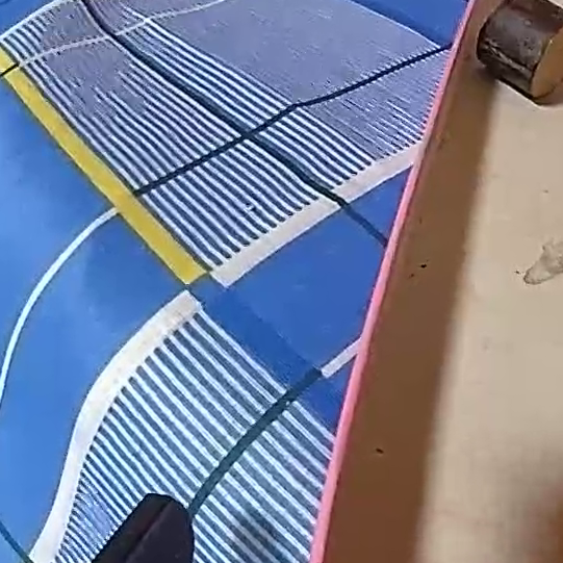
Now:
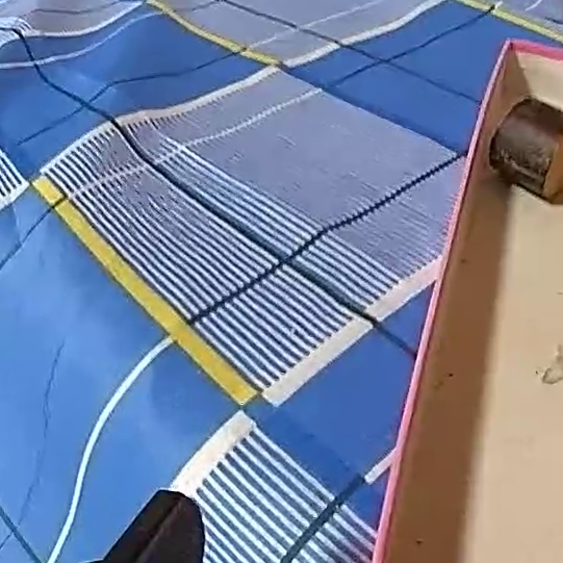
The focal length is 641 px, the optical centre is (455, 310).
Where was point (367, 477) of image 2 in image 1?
[324, 370]
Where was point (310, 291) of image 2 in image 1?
[273, 167]
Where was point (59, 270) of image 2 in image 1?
[1, 138]
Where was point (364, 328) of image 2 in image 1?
[330, 208]
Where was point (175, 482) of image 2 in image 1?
[107, 372]
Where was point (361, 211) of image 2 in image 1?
[335, 91]
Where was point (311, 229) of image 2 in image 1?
[279, 105]
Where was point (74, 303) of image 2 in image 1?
[14, 173]
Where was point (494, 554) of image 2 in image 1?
[465, 466]
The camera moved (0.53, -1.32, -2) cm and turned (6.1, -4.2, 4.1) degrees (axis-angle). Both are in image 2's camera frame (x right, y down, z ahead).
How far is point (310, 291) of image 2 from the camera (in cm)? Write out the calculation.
Same point in image 1: (273, 167)
Lens distortion: too large to triangulate
Depth ~ 21.1 cm
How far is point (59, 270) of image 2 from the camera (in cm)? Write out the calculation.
Same point in image 1: (1, 138)
Lens distortion: too large to triangulate
Depth ~ 20.5 cm
